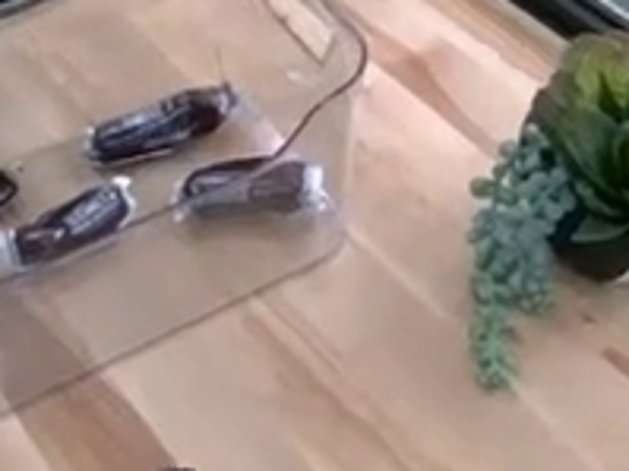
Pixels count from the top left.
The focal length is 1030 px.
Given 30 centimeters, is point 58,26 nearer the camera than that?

No.

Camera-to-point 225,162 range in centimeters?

53.6 centimeters.

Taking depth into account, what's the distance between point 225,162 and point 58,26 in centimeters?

16.9 centimeters.

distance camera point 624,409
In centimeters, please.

43.0 centimeters.

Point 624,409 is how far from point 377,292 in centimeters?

12.4 centimeters.

